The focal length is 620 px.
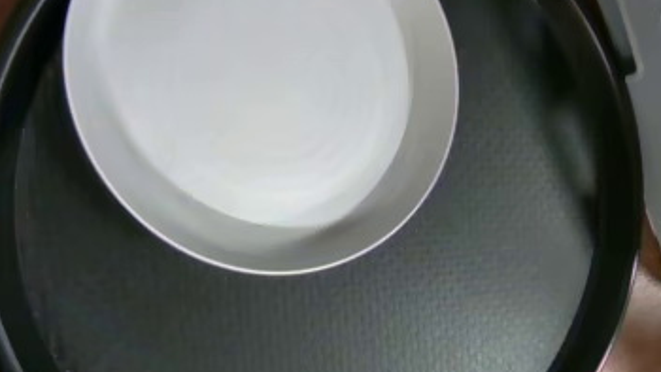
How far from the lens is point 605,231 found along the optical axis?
381 millimetres

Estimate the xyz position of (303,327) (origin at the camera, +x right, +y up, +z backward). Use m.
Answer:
(-0.014, -0.075, -0.324)

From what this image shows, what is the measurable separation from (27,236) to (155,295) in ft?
0.194

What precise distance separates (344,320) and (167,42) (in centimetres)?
16.3

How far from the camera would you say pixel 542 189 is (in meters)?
0.370

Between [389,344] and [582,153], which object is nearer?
[389,344]

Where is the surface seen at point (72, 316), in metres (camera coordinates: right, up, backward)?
(-0.115, -0.060, -0.293)

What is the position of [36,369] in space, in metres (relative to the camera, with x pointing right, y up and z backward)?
(-0.124, -0.079, -0.276)

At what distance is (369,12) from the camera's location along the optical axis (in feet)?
1.084

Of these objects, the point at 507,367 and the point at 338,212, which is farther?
the point at 507,367

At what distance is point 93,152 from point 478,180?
203 millimetres

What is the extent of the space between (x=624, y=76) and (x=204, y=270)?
275 millimetres

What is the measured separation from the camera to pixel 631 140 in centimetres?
37.1

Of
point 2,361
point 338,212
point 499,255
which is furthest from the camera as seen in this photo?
point 499,255

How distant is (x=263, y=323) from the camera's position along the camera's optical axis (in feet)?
1.045

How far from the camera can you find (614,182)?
1.245 feet

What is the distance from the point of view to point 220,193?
309 mm

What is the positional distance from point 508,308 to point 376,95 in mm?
152

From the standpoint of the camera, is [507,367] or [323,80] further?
[507,367]

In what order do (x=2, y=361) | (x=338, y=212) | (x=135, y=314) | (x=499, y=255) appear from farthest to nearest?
(x=499, y=255), (x=338, y=212), (x=135, y=314), (x=2, y=361)

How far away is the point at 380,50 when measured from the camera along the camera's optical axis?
333 mm

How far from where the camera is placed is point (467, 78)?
1.163 feet

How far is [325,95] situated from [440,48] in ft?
0.218
